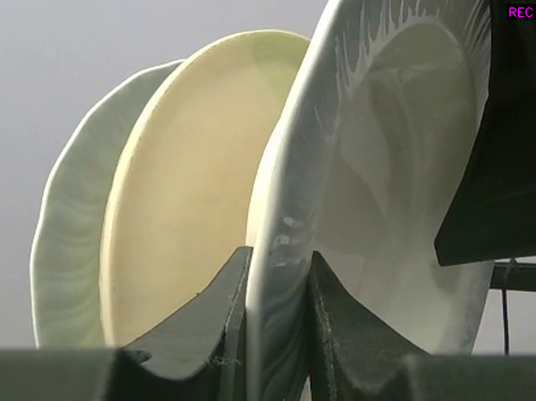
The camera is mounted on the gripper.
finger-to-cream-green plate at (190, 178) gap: 2 in
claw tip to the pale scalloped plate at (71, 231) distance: 4 in
